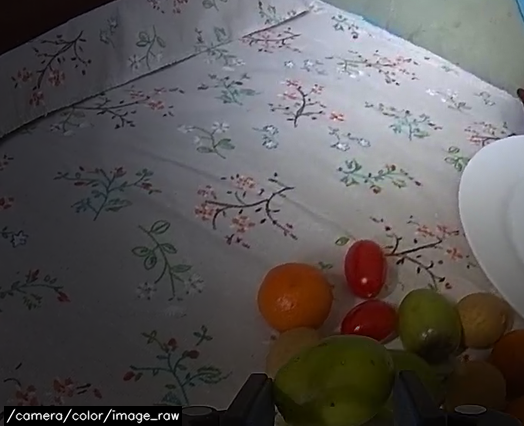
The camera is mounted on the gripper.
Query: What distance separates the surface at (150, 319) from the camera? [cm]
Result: 24.3 cm
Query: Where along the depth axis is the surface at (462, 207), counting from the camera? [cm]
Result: 31.4 cm
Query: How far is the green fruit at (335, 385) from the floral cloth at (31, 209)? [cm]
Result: 19.8 cm
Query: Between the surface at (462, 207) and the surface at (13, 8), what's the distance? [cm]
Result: 29.4 cm
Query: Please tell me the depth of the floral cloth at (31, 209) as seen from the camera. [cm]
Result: 27.8 cm
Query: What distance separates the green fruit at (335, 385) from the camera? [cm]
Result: 14.2 cm
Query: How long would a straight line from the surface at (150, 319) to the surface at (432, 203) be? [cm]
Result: 18.3 cm
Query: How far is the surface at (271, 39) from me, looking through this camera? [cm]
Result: 47.2 cm
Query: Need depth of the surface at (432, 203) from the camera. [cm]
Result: 33.4 cm
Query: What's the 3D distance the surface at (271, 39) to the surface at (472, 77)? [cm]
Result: 18.3 cm
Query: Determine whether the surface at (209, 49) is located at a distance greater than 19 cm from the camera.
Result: Yes
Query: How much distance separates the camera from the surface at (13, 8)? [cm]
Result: 31.4 cm
